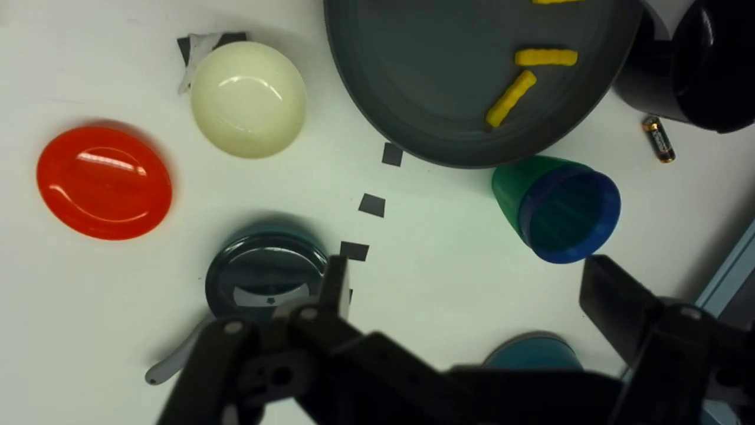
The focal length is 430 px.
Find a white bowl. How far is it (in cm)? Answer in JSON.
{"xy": [249, 100], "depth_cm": 34.0}
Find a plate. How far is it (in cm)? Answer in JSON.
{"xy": [425, 77], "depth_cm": 36.4}
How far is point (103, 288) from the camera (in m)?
0.39
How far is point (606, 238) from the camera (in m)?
0.34
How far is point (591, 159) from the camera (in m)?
0.42
